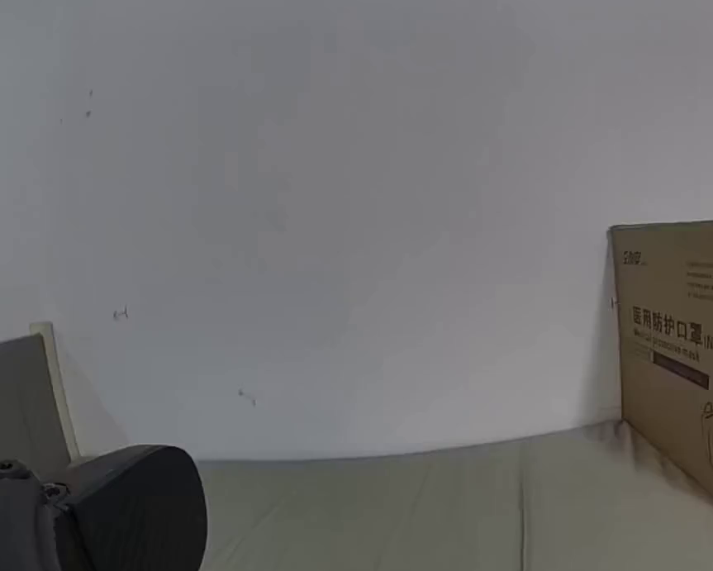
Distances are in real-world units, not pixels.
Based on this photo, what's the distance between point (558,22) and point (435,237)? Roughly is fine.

0.64 m

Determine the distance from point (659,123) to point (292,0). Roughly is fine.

About 1.00 m, straight-line.

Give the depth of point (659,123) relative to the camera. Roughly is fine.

That's 0.96 m.

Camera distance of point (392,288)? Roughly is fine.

1.09 m or so.

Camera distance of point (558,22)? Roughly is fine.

I'd estimate 0.98 m.

